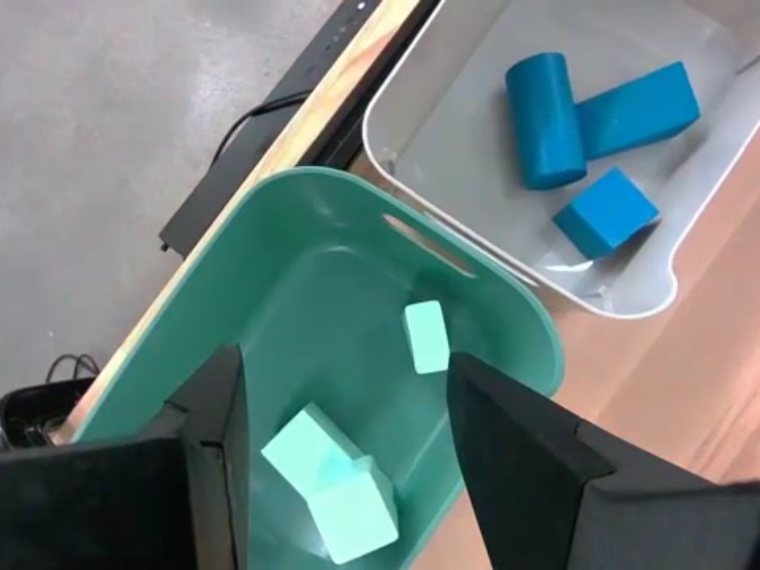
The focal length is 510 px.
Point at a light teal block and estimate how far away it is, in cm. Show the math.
Location: (425, 315)
Opposite edges: (419, 302), (435, 370)
Apparent size = sqrt((435 - 419)^2 + (370 - 302)^2) = 70 px
True size ≈ 2.9 cm
Distance = focal length * true size / apparent size = 510 * 2.9 / 70 = 21.1 cm
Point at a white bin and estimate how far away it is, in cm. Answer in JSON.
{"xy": [439, 143], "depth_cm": 28.2}
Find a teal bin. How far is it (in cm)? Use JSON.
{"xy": [323, 255], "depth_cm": 28.3}
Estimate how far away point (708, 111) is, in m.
0.266
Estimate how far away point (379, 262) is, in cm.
27.8
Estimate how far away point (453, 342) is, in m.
0.269
